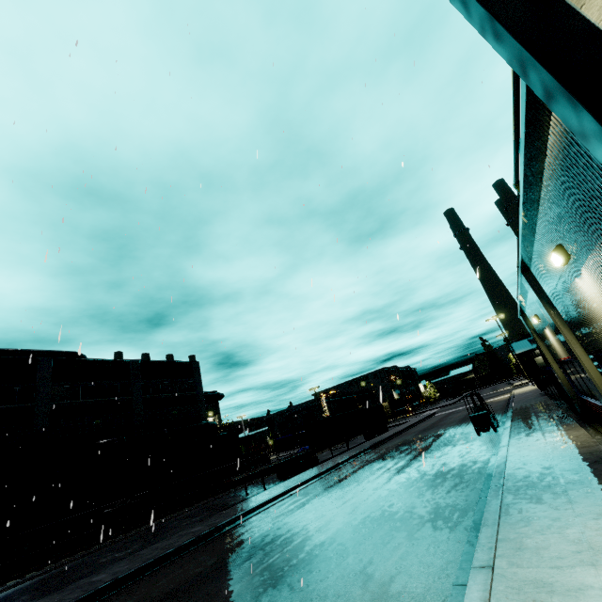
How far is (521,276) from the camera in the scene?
856 cm

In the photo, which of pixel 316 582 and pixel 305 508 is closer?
pixel 316 582

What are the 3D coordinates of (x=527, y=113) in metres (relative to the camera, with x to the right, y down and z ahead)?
(2.34, -1.94, 3.11)

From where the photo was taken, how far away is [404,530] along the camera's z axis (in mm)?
7660

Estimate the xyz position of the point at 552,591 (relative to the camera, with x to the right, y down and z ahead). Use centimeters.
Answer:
(316, 364, 378)

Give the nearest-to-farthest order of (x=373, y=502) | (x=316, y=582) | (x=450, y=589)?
(x=450, y=589)
(x=316, y=582)
(x=373, y=502)

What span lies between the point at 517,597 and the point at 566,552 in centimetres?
129

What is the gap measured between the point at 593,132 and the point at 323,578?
336 inches

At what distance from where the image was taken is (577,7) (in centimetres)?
186

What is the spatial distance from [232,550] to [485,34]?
44.3 ft

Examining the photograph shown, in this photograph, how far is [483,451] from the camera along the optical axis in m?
13.6

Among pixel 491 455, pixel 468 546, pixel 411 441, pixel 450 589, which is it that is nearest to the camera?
pixel 450 589

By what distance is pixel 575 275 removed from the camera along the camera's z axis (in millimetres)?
5176

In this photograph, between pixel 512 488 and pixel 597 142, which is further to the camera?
pixel 512 488

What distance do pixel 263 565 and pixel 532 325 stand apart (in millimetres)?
14869

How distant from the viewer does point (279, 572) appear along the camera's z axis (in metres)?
7.41

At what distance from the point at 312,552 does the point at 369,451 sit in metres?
19.6

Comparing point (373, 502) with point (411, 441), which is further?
point (411, 441)

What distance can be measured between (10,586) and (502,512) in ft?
71.6

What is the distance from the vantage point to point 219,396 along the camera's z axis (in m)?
58.7

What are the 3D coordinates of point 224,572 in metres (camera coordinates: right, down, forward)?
(-2.17, 7.68, 8.52)

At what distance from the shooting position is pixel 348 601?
5.36 m

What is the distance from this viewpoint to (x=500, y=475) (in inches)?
338
